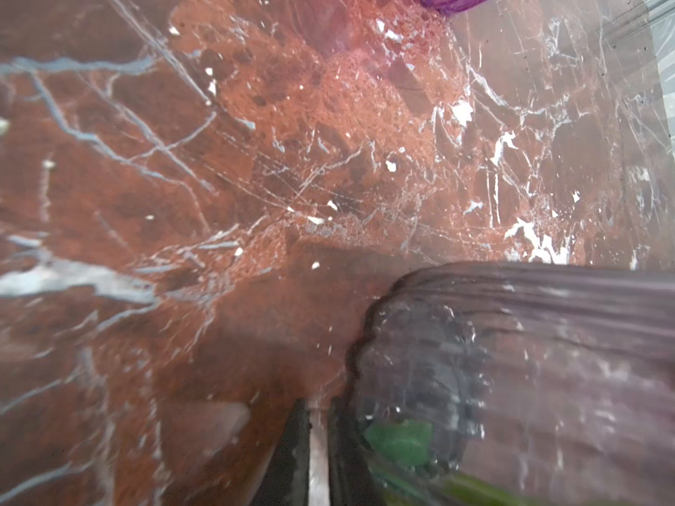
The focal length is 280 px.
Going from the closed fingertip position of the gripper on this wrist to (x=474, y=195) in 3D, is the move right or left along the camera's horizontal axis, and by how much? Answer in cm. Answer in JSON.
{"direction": "right", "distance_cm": 9.1}

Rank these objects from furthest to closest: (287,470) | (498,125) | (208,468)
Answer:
(498,125) → (208,468) → (287,470)

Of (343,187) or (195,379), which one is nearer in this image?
(195,379)

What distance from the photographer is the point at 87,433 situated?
2.77 inches

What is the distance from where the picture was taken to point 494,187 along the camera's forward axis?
193 millimetres

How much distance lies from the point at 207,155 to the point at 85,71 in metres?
0.039

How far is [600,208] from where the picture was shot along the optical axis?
295 millimetres

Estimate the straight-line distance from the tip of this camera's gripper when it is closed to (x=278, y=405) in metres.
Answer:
0.015

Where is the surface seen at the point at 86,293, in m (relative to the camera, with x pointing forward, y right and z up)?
(0.074, -0.069, -0.010)

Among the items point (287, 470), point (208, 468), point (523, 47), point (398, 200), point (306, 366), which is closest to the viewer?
point (287, 470)

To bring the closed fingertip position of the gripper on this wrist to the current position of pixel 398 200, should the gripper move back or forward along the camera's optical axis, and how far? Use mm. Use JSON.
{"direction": "forward", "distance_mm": 50}

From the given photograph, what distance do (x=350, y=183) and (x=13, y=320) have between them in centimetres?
11.6

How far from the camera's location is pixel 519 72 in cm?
23.4

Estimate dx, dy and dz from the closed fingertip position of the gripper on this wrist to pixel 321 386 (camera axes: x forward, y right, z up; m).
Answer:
(0.015, 0.001, 0.003)

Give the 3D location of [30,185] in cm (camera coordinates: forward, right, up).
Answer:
(7.0, -8.2, 1.7)

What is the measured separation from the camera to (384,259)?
0.440 feet

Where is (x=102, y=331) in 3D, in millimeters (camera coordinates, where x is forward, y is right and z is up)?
(74, -66, -20)

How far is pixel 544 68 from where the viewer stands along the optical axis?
26.2 centimetres

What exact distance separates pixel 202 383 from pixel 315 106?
0.110 metres

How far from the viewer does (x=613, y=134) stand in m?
0.345

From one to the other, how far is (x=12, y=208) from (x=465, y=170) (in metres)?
0.199

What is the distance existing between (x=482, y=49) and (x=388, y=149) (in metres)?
0.131

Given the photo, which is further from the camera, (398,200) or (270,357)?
(398,200)

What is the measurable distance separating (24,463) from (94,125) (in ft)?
0.277

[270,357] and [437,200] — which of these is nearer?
[270,357]

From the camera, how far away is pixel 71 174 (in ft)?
0.245

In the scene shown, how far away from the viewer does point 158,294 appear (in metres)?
0.083
